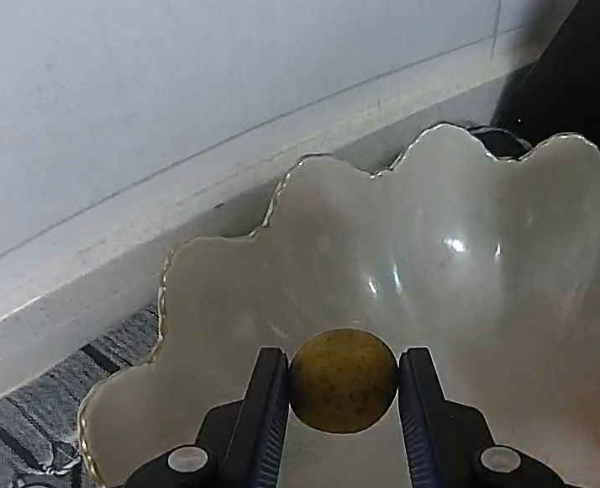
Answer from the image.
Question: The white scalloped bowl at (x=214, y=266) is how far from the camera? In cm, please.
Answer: 18.3

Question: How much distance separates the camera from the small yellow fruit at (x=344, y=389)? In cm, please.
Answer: 11.4

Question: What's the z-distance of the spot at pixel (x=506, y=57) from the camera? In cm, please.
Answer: 29.8

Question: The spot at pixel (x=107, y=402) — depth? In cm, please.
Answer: 14.5

